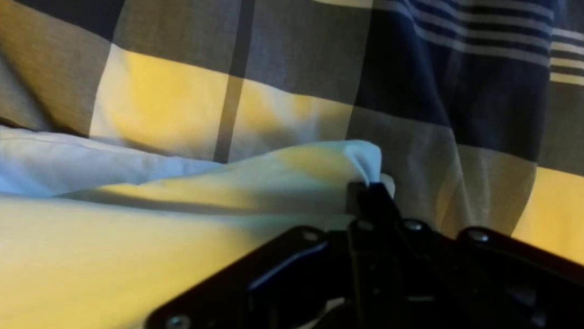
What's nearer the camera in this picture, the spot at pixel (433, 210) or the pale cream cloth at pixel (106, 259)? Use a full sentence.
Out of the spot at pixel (433, 210) and the pale cream cloth at pixel (106, 259), closest to the camera is the pale cream cloth at pixel (106, 259).
